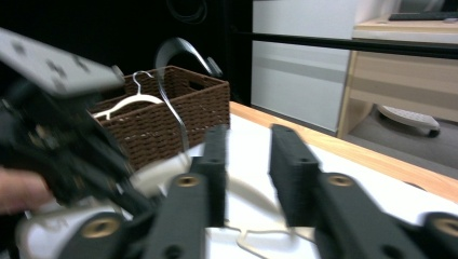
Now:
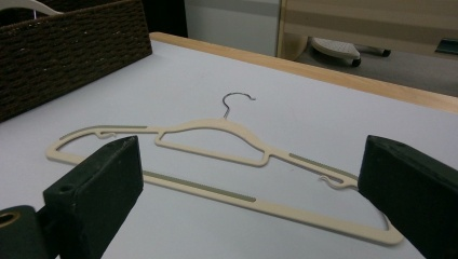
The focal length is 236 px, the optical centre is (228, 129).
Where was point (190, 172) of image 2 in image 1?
out of view
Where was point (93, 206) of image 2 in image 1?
on the gripper
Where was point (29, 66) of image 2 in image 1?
[133, 144]
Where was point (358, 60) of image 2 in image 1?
[436, 131]
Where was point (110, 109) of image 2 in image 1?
hidden
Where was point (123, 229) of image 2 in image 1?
out of view
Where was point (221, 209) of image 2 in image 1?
out of view
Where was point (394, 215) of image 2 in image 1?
on the gripper
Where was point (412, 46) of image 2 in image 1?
out of view
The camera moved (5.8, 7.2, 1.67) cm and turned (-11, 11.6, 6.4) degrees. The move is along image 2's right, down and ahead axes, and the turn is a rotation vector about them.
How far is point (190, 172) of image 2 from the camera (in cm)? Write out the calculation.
Same point in image 1: out of view, so can't triangulate
Depth by eye ~ 27.6 cm
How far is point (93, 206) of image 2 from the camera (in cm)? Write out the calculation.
Same point in image 1: it moves with the camera, so can't triangulate
Depth by eye ~ 6.3 cm
